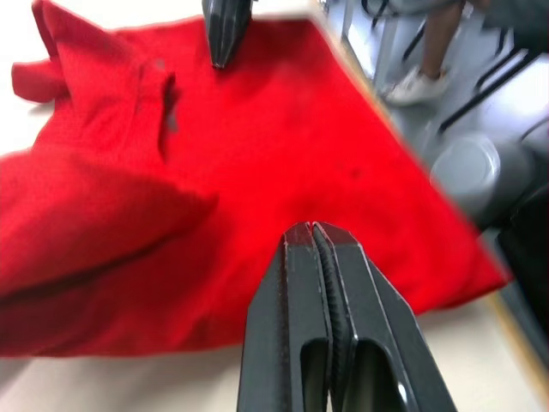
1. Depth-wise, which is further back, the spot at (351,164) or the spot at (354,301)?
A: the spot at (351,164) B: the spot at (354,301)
A
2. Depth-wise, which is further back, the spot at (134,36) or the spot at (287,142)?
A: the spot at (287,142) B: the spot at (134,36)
B
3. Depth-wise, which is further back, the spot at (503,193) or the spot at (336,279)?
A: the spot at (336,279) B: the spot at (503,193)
B
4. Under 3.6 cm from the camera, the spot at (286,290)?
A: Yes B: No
B
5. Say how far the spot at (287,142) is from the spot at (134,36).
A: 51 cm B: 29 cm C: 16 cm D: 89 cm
C
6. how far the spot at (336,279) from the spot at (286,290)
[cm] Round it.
1 cm
